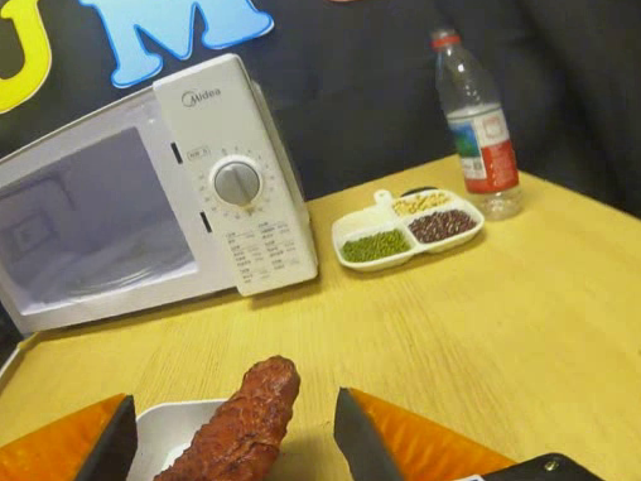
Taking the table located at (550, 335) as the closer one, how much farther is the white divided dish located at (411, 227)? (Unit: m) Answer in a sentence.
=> From the camera, the white divided dish located at (411, 227) is more distant than the table located at (550, 335) by 0.188 m.
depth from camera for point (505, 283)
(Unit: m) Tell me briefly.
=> In camera coordinates, point (505, 283) has a depth of 0.299 m.
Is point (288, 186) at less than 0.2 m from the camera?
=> nope
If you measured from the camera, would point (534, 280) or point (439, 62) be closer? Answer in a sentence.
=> Checking point (534, 280) against point (439, 62), the one with less depth is point (534, 280).
